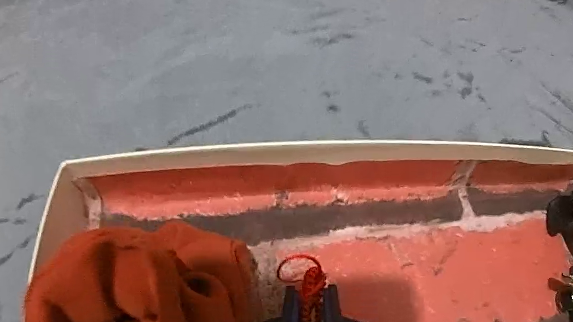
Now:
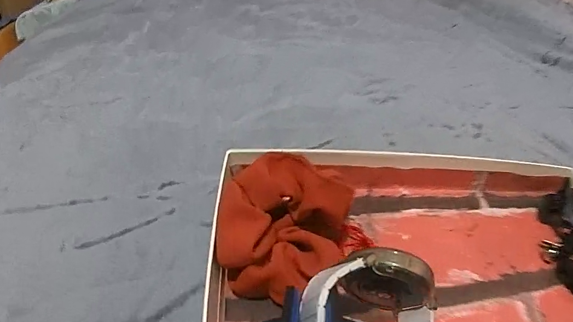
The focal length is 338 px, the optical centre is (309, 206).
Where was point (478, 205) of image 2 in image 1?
[459, 211]
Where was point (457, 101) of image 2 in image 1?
[441, 40]
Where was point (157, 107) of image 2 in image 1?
[42, 81]
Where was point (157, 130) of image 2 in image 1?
[32, 117]
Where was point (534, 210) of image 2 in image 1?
[542, 215]
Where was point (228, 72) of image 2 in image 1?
[134, 18]
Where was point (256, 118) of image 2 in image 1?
[147, 81]
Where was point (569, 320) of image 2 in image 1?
out of view
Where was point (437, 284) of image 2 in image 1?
out of view
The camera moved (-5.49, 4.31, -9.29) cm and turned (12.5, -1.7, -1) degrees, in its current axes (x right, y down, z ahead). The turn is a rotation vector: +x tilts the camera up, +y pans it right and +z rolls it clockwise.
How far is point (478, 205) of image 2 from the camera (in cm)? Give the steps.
Same point in image 1: (459, 211)
Lens distortion: too large to triangulate
Estimated depth ≈ 25.8 cm
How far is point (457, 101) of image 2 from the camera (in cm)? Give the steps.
Same point in image 1: (441, 40)
Lens distortion: too large to triangulate
Estimated depth ≈ 38.3 cm
